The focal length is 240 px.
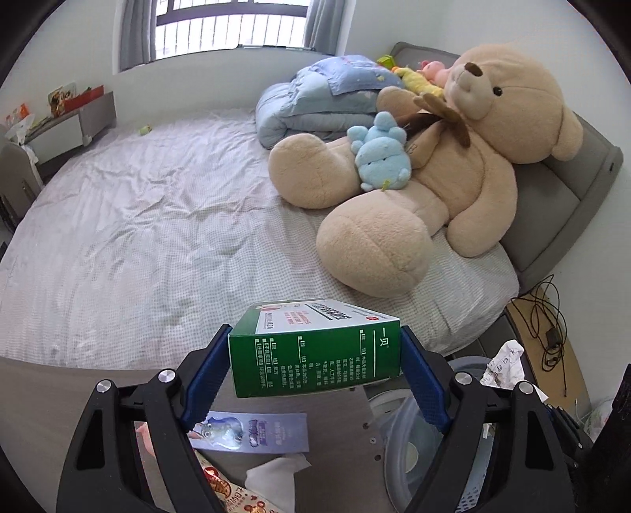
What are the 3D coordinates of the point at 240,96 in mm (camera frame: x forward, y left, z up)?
(1162, 461, 1024)

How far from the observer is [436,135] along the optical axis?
59.5 centimetres

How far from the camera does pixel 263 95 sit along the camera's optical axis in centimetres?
102.2

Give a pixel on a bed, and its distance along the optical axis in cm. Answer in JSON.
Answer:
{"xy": [158, 221], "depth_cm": 51.6}

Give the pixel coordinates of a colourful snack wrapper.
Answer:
(233, 497)

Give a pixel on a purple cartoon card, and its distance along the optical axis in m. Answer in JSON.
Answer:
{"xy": [252, 430], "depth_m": 0.191}

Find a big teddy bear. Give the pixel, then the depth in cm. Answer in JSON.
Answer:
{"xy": [454, 158], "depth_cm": 58.9}

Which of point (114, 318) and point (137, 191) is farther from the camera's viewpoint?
point (137, 191)

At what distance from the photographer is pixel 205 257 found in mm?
475

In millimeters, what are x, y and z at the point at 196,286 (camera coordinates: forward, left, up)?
(430, 234, -43)

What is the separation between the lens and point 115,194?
0.56m

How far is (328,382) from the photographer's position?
0.09 metres

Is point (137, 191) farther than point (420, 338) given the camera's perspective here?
Yes

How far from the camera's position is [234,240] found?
522mm

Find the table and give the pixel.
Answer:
(79, 387)

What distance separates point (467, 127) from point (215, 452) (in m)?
0.91

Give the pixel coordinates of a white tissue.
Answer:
(272, 474)

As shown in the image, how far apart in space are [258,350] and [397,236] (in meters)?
0.29

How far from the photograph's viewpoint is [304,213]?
0.62 m

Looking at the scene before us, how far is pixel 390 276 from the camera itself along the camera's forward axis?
0.35m

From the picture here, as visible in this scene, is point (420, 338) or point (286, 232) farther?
point (286, 232)

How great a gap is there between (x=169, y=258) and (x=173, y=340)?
0.622 feet

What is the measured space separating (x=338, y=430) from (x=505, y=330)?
2.222 ft
